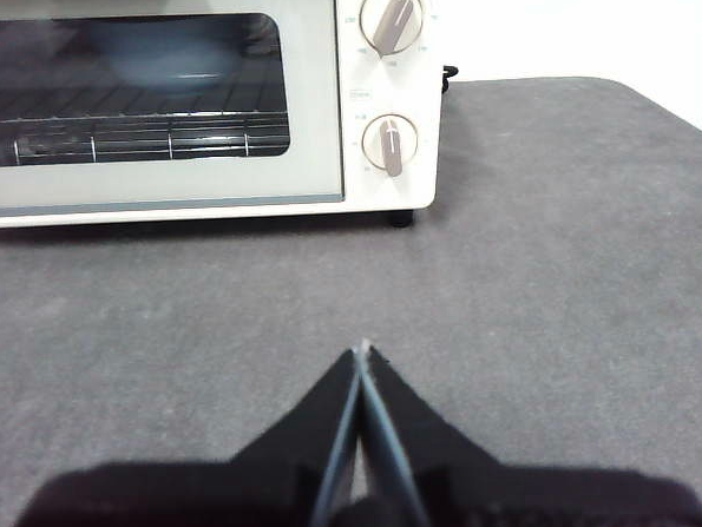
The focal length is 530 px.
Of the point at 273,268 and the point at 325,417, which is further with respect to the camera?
the point at 273,268

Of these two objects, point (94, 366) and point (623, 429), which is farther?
point (94, 366)

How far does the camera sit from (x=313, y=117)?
339mm

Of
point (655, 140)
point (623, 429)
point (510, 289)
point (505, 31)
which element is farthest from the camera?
point (505, 31)

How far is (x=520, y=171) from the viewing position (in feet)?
1.605

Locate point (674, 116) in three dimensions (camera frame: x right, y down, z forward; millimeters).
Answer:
(374, -171, 607)

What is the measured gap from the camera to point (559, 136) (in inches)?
22.11

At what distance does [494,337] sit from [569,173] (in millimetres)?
247

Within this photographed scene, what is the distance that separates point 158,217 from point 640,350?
1.029 feet

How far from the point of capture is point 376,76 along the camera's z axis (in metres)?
0.321

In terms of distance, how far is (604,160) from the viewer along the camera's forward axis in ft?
1.667

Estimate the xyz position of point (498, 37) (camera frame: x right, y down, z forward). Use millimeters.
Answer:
(196, -302, 703)

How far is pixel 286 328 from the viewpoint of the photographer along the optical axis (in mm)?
313

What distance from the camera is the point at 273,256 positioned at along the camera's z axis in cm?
37.5

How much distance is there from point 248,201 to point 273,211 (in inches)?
0.72

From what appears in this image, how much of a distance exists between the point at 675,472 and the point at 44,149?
1.276 ft

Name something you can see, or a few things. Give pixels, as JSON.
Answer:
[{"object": "thin shiny metal wire rack", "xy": [144, 143]}]

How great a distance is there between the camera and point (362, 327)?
12.36 inches
